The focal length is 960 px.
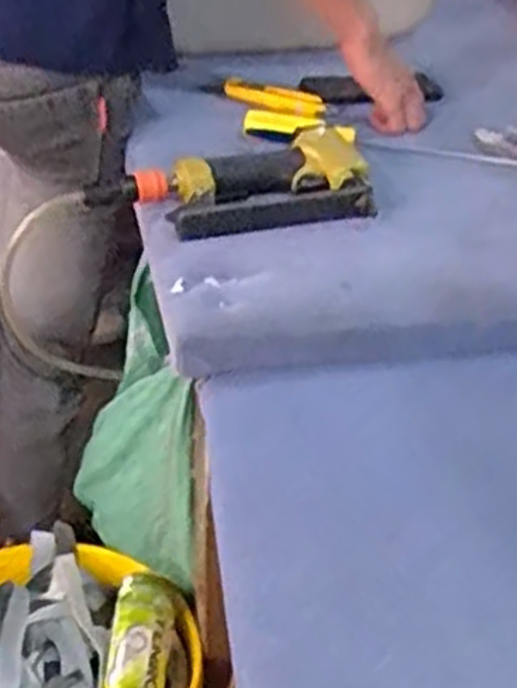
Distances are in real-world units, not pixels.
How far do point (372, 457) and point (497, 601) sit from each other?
137 millimetres

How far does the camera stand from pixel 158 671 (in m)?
0.956

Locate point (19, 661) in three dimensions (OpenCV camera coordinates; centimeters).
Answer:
(-24.1, 31.9, 94.5)

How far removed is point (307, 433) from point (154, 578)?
1.350 ft

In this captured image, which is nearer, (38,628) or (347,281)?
(347,281)

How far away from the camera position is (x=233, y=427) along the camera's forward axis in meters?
0.677

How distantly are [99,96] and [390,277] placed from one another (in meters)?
0.358

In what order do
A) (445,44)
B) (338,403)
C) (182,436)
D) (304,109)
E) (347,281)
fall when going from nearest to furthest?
(338,403)
(347,281)
(182,436)
(304,109)
(445,44)

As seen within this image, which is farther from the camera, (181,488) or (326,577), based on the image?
(181,488)

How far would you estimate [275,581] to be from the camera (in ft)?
1.882

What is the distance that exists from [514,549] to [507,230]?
370 mm

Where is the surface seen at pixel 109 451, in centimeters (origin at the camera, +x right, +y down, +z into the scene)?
(-15.9, 11.5, 102.3)

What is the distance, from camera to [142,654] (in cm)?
95.1

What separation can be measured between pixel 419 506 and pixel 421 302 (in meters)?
0.203

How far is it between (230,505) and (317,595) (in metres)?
0.093

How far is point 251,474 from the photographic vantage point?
64.1cm

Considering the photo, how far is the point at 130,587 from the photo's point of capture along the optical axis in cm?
100.8

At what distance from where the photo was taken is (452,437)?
0.663 metres

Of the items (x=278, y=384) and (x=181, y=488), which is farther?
(x=181, y=488)

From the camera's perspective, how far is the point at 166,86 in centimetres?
108.3

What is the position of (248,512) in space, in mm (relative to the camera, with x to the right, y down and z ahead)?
(-6, 109, 619)

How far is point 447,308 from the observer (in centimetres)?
76.5

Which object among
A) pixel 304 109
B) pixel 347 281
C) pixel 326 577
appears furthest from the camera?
pixel 304 109
